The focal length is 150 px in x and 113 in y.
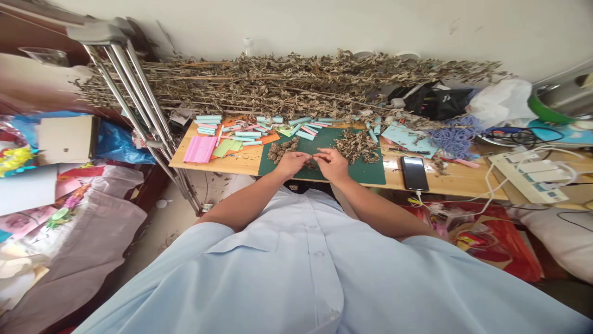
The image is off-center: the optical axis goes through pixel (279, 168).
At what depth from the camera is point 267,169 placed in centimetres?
52.5

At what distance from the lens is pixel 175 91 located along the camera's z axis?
0.561m

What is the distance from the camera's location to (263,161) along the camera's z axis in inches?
21.28

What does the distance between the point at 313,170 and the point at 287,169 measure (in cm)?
13.9

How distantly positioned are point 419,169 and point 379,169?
0.454 ft

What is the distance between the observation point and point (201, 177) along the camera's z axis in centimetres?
125.8

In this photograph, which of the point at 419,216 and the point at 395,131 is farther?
the point at 419,216

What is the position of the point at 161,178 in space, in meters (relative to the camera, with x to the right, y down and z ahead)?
(-0.926, 0.106, 1.154)

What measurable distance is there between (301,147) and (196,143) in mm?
402

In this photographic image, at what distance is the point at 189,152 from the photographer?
1.789 ft

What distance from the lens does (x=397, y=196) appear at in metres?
1.264

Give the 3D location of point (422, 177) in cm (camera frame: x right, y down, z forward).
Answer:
(49.9, 4.2, 51.4)

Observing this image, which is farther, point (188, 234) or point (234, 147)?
point (234, 147)

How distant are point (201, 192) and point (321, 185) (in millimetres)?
1003

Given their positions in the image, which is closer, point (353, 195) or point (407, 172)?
point (353, 195)

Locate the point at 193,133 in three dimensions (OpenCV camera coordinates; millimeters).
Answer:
(-348, -188, 593)

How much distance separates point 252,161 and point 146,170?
93.7 centimetres

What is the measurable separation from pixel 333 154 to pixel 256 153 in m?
0.278

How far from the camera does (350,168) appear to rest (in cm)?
53.7

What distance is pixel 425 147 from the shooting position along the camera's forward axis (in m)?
0.559

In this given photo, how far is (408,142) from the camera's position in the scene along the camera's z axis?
559mm

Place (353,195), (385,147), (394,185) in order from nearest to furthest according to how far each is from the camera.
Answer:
(353,195) → (394,185) → (385,147)

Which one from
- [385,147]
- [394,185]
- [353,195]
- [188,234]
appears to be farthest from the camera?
[385,147]
